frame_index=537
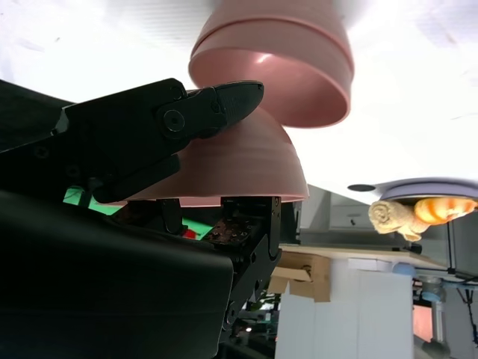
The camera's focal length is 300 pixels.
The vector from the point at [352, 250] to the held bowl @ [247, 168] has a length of 165 centimeters.
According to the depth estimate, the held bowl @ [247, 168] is 12 centimeters from the camera.
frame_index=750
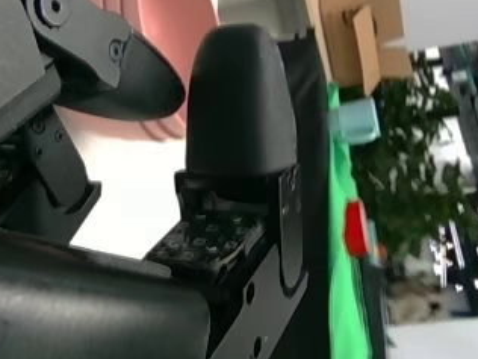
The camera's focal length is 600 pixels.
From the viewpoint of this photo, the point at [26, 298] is 7 centimeters away.
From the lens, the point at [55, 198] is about 13 centimeters away.
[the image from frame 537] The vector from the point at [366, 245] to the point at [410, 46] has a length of 159 centimeters.
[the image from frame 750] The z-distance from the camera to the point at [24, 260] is 7 centimeters.
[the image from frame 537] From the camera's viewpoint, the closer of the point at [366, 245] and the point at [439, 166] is the point at [439, 166].
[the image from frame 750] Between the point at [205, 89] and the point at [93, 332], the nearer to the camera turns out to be the point at [93, 332].
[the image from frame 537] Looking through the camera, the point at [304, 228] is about 195 centimeters away.
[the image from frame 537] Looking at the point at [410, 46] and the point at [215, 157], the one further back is the point at [410, 46].
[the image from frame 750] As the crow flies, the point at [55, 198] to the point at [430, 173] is 420 centimeters.
